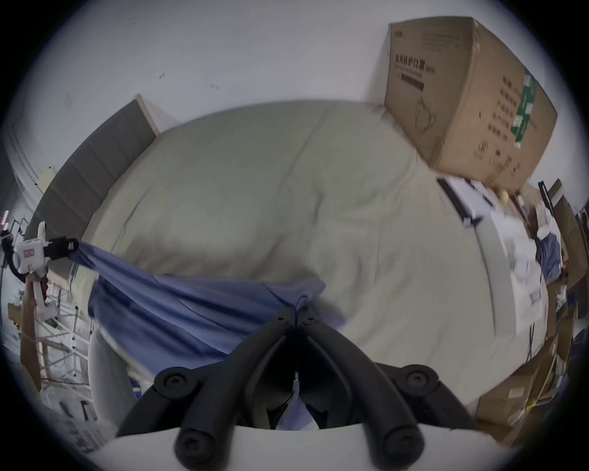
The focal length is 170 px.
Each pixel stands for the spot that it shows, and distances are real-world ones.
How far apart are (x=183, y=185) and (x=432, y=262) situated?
63.8 cm

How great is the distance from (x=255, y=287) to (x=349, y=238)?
17.7cm

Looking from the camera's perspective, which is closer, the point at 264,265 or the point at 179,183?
the point at 264,265

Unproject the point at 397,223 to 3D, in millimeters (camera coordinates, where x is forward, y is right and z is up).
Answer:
(303, 202, 25)

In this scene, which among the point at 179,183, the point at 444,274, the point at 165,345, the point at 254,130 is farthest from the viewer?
the point at 254,130

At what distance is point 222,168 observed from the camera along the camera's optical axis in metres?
0.45

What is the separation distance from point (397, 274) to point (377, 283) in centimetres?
4.2

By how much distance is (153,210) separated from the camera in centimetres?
40.1

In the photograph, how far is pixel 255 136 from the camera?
0.53 meters

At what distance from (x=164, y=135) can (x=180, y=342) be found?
1.20 meters

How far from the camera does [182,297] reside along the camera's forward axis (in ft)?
0.83

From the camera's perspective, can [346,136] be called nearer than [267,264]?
No

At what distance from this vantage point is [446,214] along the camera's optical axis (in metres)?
0.30

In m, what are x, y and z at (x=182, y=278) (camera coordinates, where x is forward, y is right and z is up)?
(0.274, -0.207, -0.078)

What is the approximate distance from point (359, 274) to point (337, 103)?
83.9cm

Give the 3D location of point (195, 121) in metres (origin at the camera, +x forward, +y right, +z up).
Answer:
(0.782, -0.581, 0.674)

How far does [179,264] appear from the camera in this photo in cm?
30.0

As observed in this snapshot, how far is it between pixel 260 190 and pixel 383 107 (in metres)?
0.83

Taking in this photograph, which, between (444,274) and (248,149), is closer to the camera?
(444,274)

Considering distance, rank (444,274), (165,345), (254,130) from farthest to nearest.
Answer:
(254,130) → (444,274) → (165,345)

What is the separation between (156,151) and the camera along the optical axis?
0.66 m

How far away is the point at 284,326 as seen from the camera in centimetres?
8.3

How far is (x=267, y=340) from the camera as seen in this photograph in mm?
70
